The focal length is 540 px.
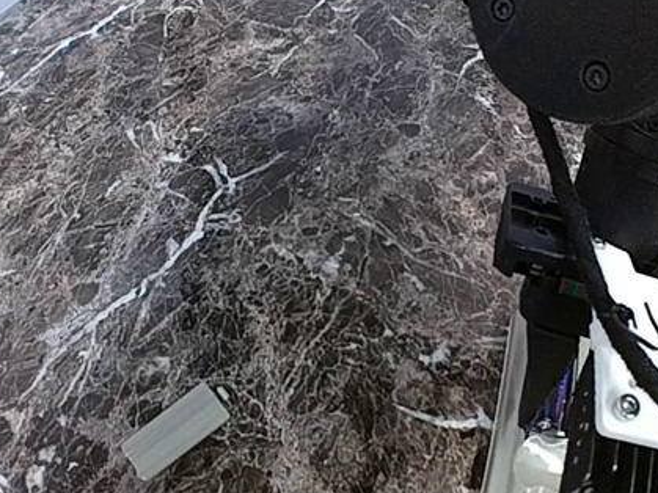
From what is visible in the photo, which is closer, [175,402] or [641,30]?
[641,30]

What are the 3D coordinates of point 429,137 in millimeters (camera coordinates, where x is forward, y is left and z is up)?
(383, -73, 80)

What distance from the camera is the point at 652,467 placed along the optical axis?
112 millimetres

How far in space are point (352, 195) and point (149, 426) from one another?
188 millimetres

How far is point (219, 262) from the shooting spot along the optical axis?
312 millimetres

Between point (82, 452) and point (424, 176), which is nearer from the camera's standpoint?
point (82, 452)

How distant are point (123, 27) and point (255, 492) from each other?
0.42m

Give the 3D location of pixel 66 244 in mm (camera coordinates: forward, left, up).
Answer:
(313, 165, 2)

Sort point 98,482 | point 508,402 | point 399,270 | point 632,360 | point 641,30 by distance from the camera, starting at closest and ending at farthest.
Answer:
point 641,30, point 632,360, point 98,482, point 508,402, point 399,270

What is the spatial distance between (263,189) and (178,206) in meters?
0.06

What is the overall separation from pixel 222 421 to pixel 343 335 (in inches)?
3.18

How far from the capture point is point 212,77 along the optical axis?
0.41m

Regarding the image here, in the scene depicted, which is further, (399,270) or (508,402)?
(399,270)

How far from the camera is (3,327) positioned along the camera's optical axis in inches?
10.92

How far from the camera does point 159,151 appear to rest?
1.189 ft

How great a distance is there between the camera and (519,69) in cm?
10.9

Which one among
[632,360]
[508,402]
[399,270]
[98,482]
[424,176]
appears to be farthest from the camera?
[424,176]

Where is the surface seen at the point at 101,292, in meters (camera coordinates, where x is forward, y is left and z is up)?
(0.295, 0.133, -0.026)

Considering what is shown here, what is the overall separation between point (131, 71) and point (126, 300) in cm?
22.1

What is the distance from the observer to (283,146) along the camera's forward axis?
1.210 feet

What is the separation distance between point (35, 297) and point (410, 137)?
0.27 meters

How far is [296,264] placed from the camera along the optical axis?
12.35 inches

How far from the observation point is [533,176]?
36.6 cm
